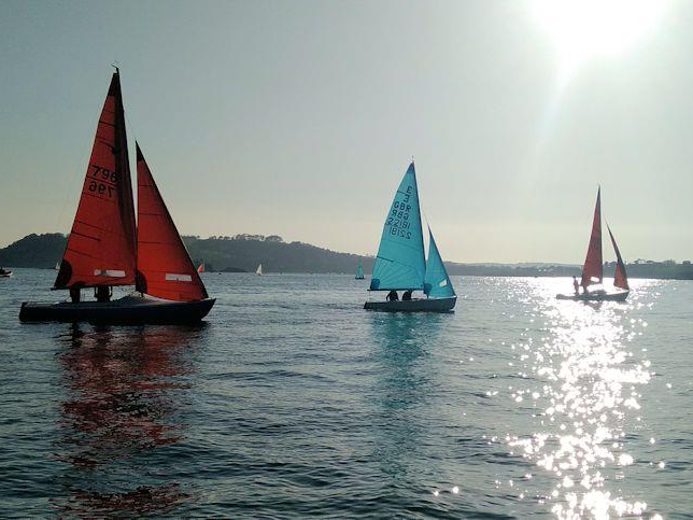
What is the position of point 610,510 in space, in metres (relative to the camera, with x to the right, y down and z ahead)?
(4.51, 4.28, 11.27)

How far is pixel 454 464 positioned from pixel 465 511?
2732mm

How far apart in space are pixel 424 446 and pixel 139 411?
802 centimetres

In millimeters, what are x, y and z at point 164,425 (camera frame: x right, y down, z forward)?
(-4541, 4127, 16437)

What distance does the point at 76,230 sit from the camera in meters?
41.0

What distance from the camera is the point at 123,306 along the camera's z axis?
4003 cm

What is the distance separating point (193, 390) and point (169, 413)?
3.89 m

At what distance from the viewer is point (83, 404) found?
18843mm

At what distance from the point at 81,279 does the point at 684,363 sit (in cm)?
3477

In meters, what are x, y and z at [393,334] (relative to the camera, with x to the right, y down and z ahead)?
(3.10, 4.92, 43.69)

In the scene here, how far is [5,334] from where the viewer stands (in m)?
38.0

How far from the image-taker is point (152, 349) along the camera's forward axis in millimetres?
31937

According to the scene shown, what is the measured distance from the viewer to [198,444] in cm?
1477

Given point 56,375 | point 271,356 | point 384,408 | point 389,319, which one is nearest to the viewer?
point 384,408

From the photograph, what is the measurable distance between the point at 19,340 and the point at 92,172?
37.8 ft

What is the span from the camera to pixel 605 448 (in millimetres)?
15382

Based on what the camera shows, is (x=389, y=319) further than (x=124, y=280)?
Yes

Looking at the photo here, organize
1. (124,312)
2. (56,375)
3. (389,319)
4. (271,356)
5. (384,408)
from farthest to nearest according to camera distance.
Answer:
(389,319)
(124,312)
(271,356)
(56,375)
(384,408)

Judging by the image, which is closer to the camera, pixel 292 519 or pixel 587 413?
pixel 292 519

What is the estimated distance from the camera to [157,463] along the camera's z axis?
522 inches

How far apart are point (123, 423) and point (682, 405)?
17.1 meters

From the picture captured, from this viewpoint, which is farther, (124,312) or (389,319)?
(389,319)

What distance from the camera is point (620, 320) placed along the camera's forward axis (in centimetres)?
6581
